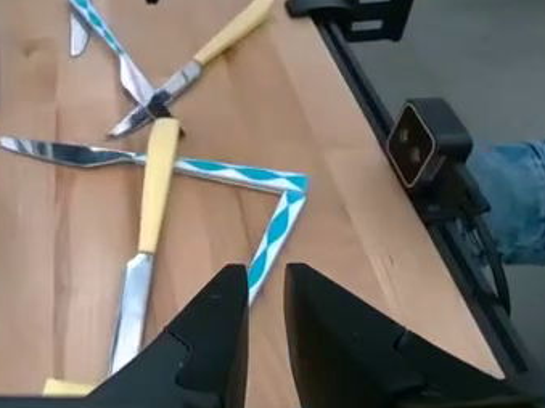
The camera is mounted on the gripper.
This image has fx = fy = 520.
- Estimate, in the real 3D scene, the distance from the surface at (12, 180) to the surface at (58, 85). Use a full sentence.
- The Euclidean distance from the surface at (12, 180) to the surface at (58, 85) measures 10.7 cm.
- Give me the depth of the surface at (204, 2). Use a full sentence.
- Measured from the camera, the surface at (204, 2) is 50.3 cm away.
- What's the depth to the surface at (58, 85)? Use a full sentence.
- Looking through the camera, the surface at (58, 85) is about 40.3 cm away.
